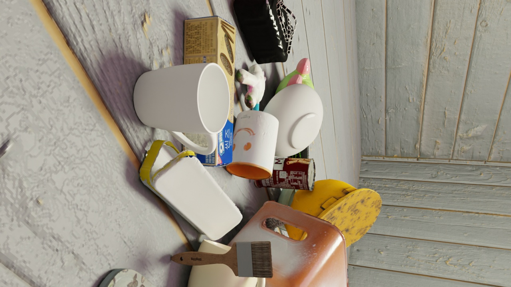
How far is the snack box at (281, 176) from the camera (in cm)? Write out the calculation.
Edges: (254, 181), (314, 185)
Actual size ≈ 12.9 cm
Apparent size = √((314 − 254)² + (185 − 181)²) = 60 px
Focal length ≈ 370 px
Depth = focal length × actual size ÷ apparent size = 370 × 12.9 ÷ 60 = 79.5 cm
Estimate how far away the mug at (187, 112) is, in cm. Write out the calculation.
Edges: (134, 108), (230, 108)
Actual size ≈ 11.5 cm
Apparent size = 230 − 134 = 96 px
Depth = focal length × actual size ÷ apparent size = 370 × 11.5 ÷ 96 = 44.3 cm
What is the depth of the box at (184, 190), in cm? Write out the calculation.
Edges: (147, 147), (237, 224)
Actual size ≈ 16.6 cm
Apparent size = √((237 − 147)² + (224 − 147)²) = 118 px
Depth = focal length × actual size ÷ apparent size = 370 × 16.6 ÷ 118 = 52.1 cm
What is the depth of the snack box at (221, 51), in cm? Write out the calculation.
Edges: (209, 17), (209, 166)
Actual size ≈ 21.6 cm
Apparent size = 166 − 17 = 149 px
Depth = focal length × actual size ÷ apparent size = 370 × 21.6 ÷ 149 = 53.6 cm
